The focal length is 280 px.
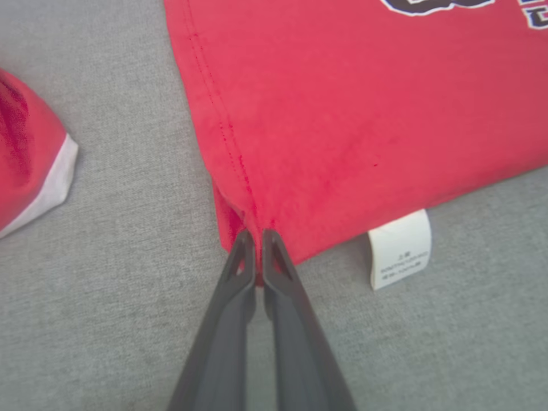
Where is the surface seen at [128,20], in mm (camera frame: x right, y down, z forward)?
(-102, -131, 190)

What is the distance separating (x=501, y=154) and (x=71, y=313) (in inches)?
8.31

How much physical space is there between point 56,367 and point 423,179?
178 millimetres

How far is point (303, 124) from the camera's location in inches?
5.79

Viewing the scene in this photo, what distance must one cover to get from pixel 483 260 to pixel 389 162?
0.060m

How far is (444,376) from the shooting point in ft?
0.374

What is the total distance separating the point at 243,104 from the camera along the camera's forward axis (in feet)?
0.496

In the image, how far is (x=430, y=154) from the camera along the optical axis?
140 millimetres

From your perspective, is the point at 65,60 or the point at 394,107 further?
the point at 65,60

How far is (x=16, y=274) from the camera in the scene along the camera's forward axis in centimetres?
12.1

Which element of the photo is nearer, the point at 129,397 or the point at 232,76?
the point at 129,397

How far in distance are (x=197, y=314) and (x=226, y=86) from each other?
0.390 ft

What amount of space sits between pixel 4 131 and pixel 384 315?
19.1cm

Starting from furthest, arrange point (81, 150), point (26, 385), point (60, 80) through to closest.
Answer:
point (60, 80), point (81, 150), point (26, 385)

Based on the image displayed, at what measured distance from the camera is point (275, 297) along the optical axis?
0.076 metres

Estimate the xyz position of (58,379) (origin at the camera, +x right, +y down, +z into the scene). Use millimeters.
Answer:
(-87, 70, 109)

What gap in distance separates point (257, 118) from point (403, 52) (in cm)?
9.6

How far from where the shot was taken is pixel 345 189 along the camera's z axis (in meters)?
0.134

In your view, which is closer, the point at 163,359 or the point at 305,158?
the point at 163,359

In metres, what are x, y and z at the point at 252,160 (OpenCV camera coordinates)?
(-0.011, -0.022, 0.138)

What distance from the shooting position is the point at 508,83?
15.4 centimetres

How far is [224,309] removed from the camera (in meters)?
0.069

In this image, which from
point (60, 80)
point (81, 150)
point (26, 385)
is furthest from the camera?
point (60, 80)
